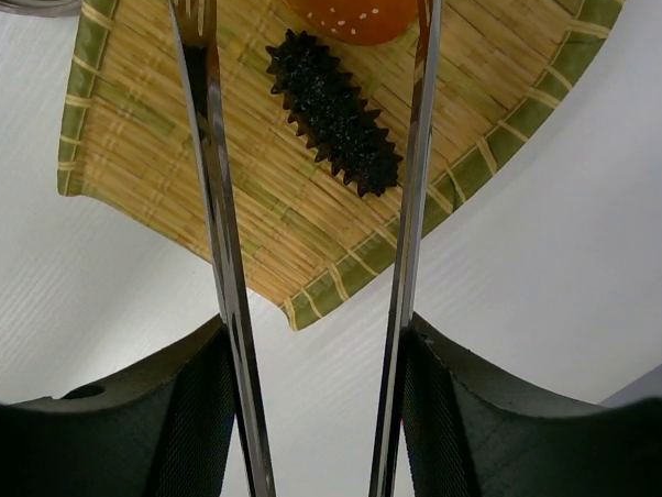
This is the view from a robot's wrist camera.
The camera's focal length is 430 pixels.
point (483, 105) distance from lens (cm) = 17.5
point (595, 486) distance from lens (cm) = 4.4
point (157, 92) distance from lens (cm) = 17.3
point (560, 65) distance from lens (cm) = 16.1
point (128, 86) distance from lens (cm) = 16.8
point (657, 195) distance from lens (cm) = 21.4
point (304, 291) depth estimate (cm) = 20.3
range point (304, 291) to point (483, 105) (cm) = 11.2
